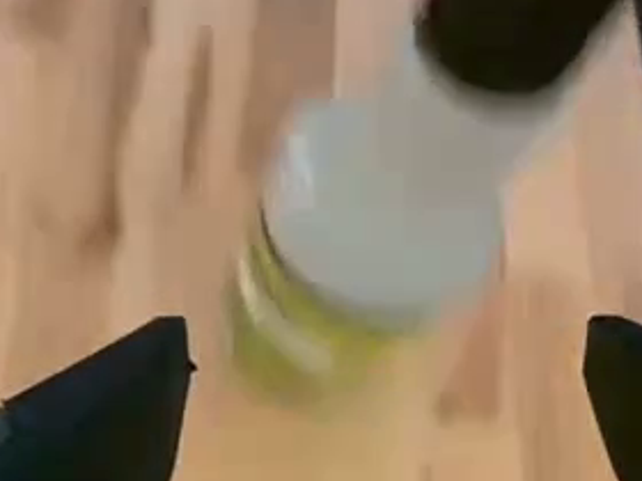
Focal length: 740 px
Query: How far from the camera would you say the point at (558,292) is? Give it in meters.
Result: 0.384 m
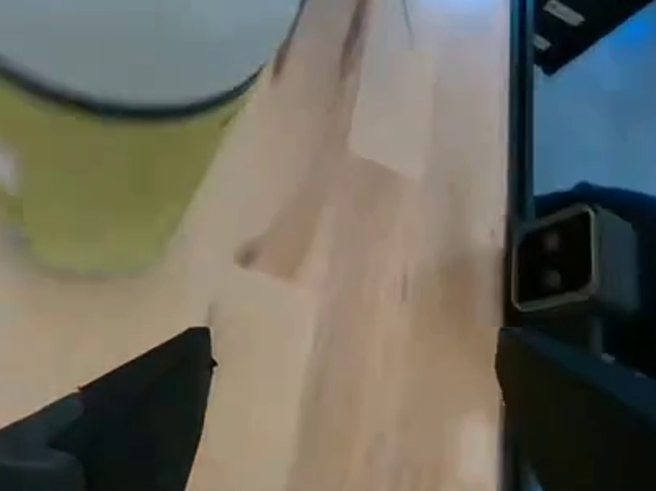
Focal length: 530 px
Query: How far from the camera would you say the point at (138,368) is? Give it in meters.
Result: 0.085 m
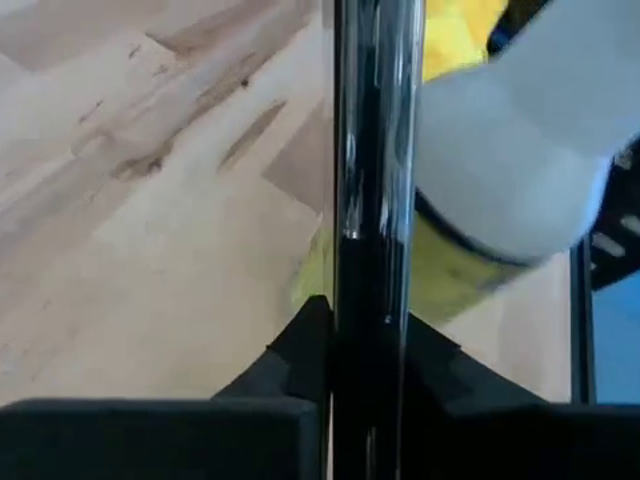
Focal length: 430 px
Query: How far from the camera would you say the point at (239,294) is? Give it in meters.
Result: 0.239 m
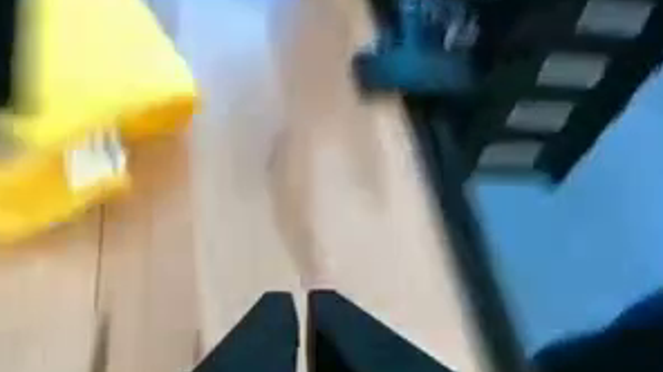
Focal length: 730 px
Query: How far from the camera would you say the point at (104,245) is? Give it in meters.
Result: 0.270 m
